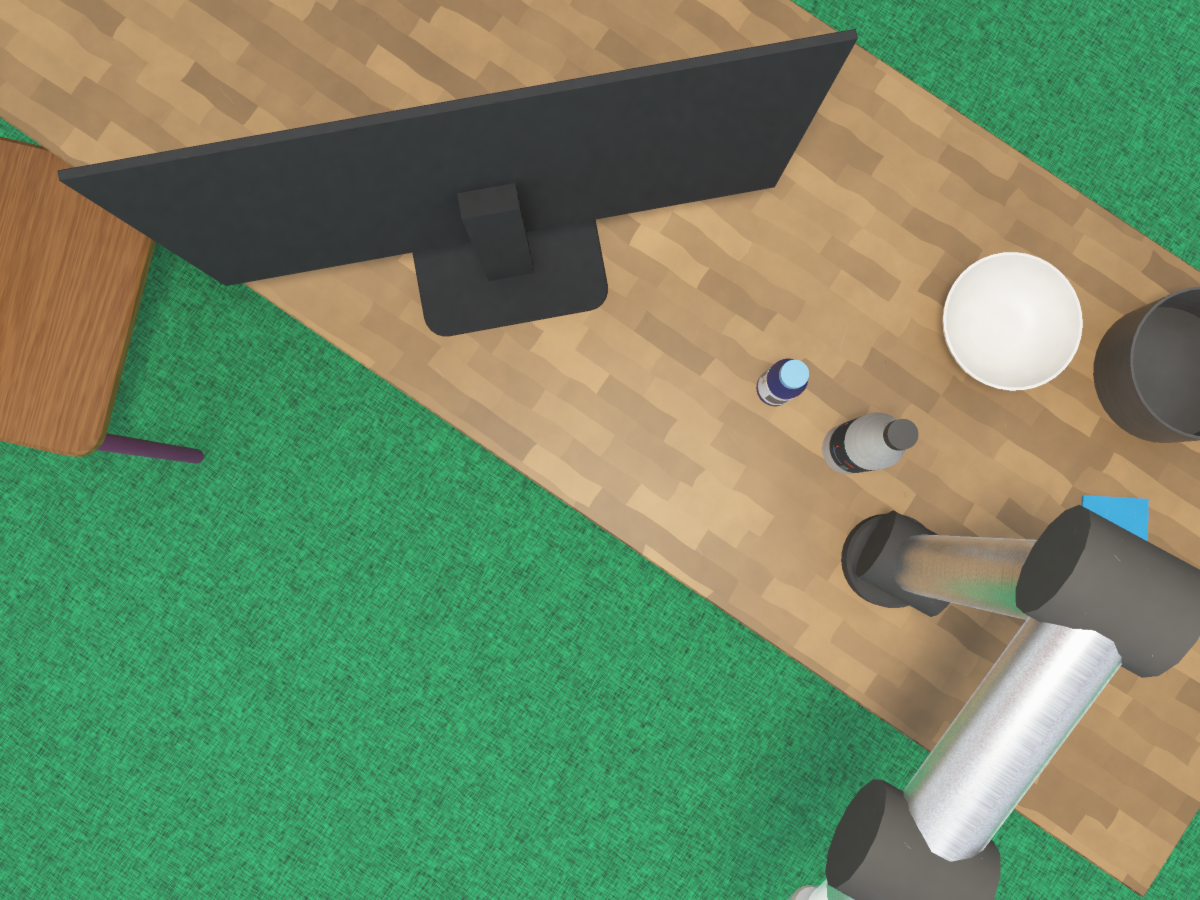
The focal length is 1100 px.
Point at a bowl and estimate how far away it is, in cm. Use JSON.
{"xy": [1012, 321], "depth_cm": 130.3}
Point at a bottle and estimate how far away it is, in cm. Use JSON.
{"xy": [868, 443], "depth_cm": 112.6}
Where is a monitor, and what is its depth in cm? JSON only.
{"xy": [482, 173], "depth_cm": 98.8}
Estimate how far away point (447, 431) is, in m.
2.074
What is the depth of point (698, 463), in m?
1.293
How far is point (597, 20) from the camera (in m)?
1.325
